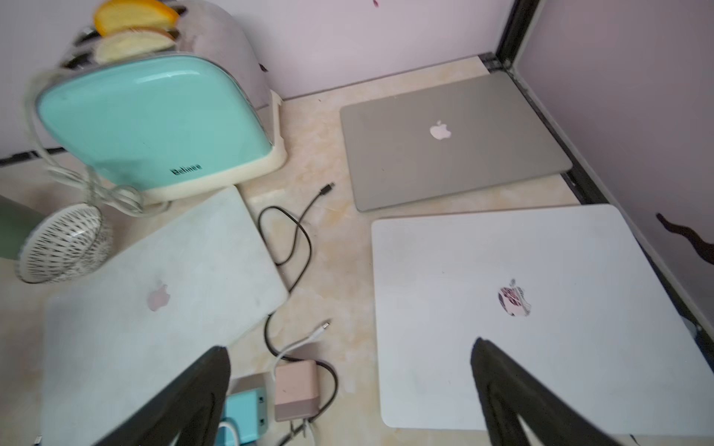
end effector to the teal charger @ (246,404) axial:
9 centimetres.
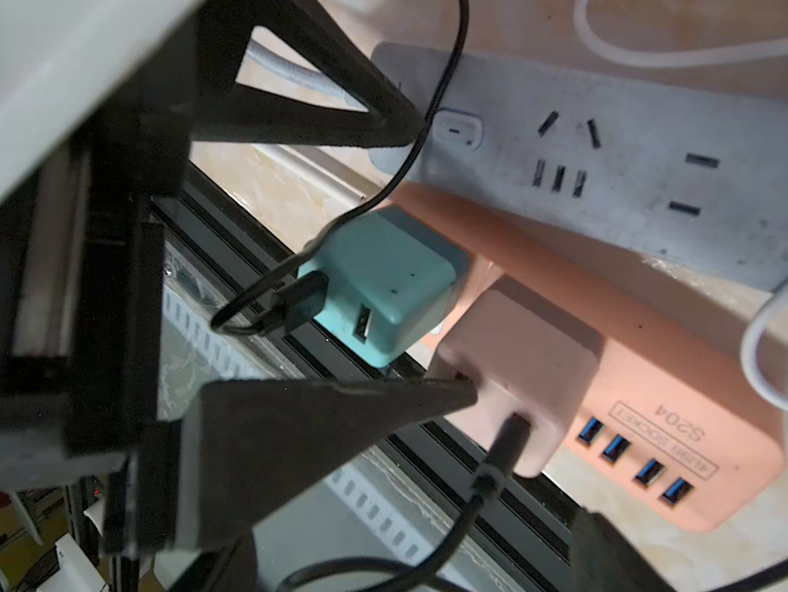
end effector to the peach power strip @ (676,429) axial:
6 centimetres.
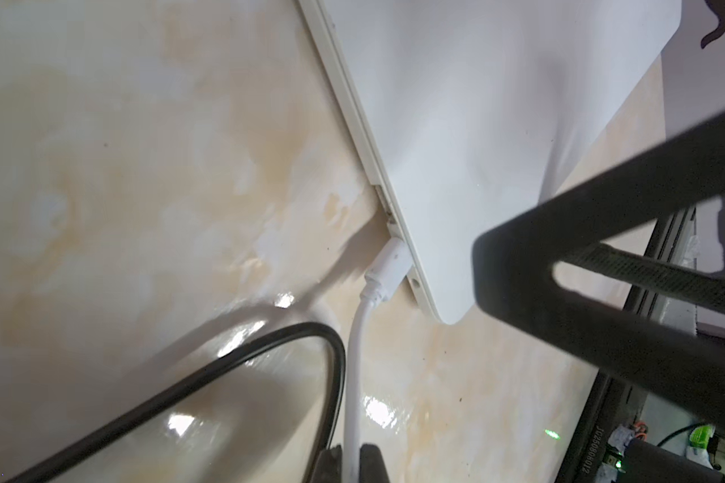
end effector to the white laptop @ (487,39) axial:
8 centimetres.
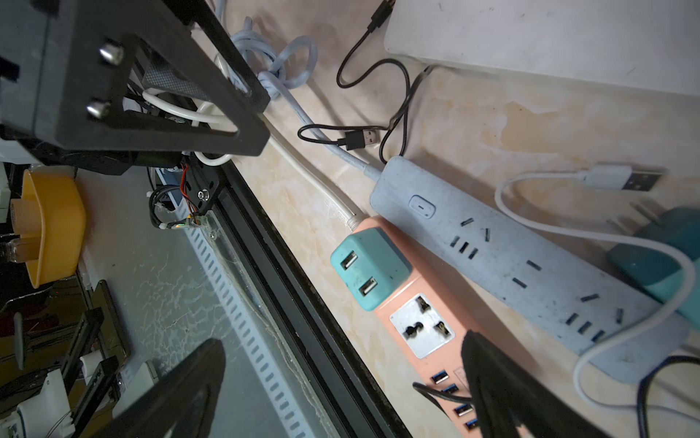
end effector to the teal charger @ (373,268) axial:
5 centimetres.
